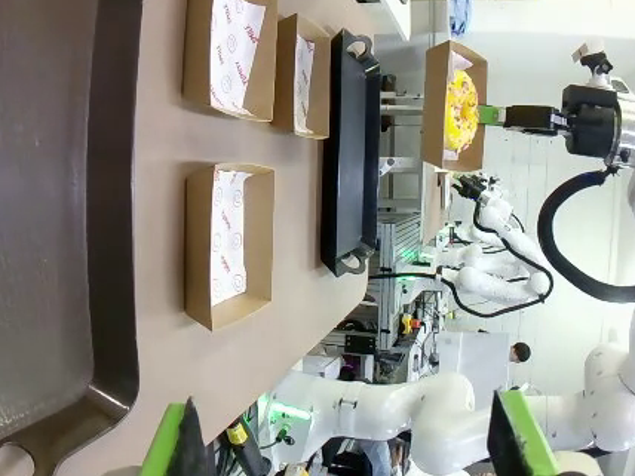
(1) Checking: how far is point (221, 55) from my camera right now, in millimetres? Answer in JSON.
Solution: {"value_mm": 485}
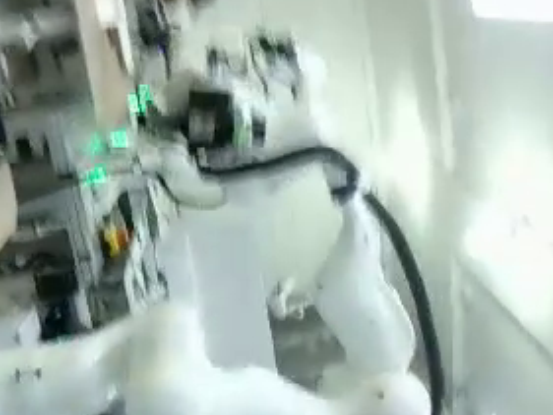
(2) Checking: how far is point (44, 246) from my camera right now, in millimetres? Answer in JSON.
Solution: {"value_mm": 2609}
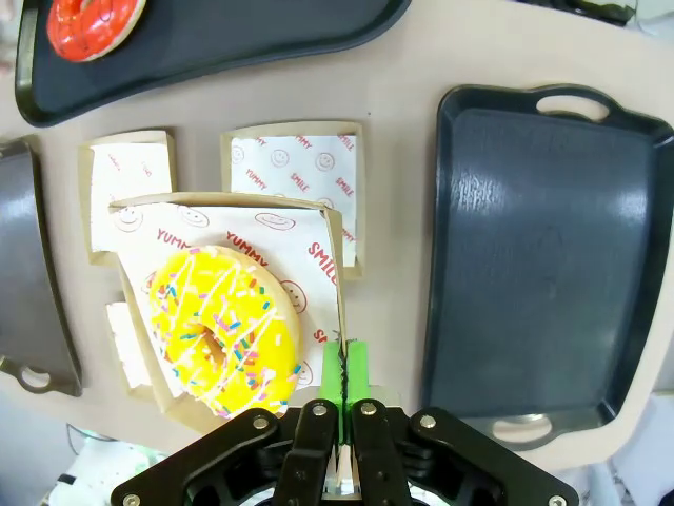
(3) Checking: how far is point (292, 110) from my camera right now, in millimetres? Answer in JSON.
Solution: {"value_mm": 348}
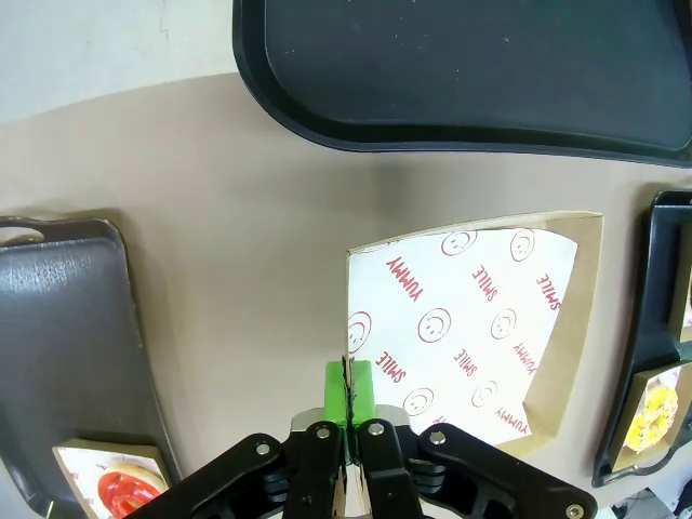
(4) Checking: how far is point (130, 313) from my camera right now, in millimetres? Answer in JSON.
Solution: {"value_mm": 305}
